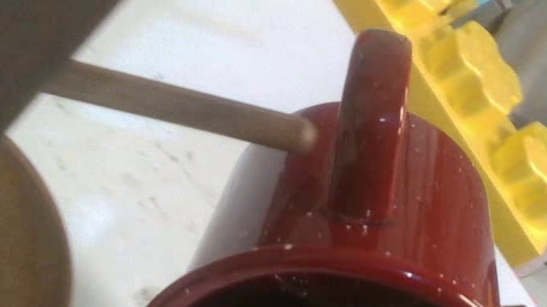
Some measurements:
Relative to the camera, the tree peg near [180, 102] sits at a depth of 18 centimetres.
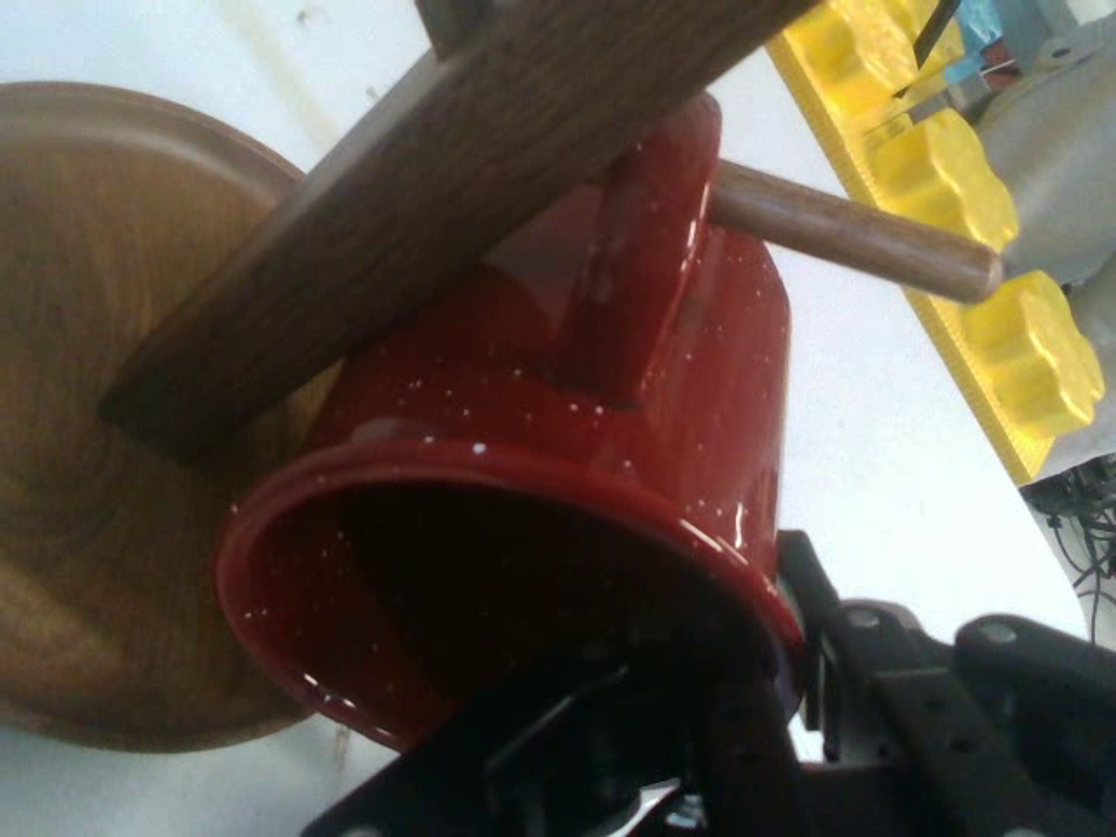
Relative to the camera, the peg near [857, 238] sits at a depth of 16 centimetres.
